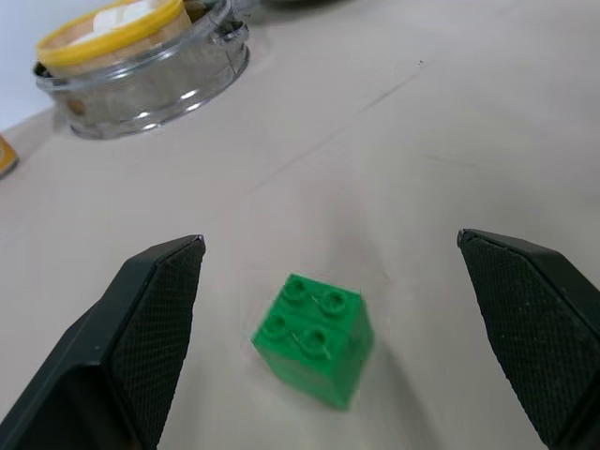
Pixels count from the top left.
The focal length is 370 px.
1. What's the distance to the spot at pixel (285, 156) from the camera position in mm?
267 mm
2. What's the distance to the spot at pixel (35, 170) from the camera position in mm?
359 mm
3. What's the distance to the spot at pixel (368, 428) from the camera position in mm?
130 mm
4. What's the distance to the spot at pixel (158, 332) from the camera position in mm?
70 mm
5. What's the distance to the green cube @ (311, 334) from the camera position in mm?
124 mm
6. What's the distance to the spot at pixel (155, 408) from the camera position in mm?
68 mm
